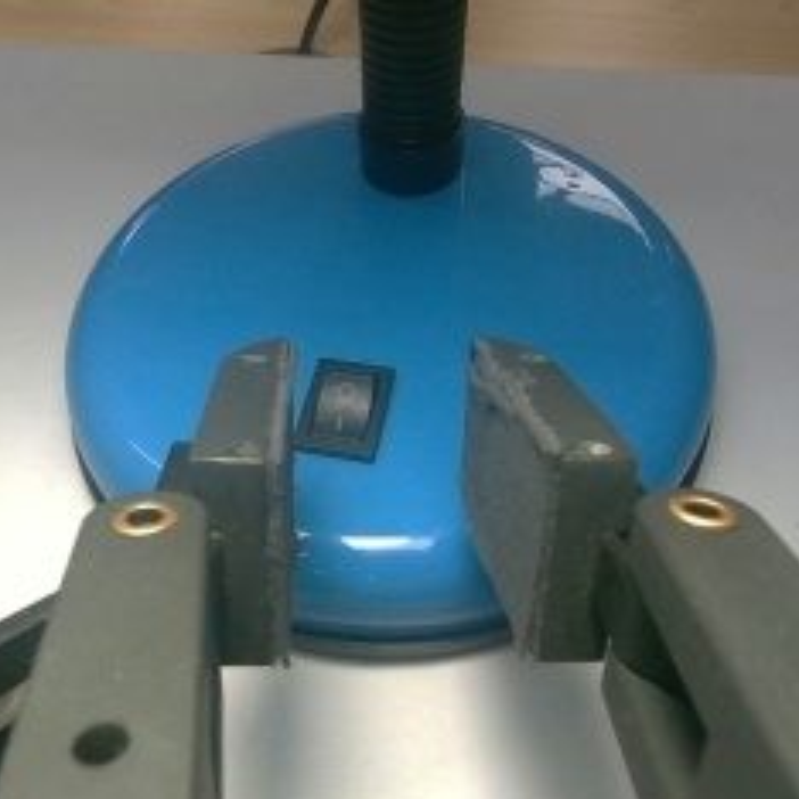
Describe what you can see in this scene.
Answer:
A glossy blue round base with a black ribbed neck rising from its back stands on a grey surface. A small black switch is set into the base, and two dark gripper fingers reach in from the bottom of the view. A strip of light wood colour shows along the top.
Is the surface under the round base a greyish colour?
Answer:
Yes, the surface under it is grey.
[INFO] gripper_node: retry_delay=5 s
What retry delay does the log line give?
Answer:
The log line gives a retry delay of 5 s.
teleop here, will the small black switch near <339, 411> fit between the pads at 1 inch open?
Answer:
yes
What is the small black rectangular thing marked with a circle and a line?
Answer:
It is a rocker switch for turning something on and off.
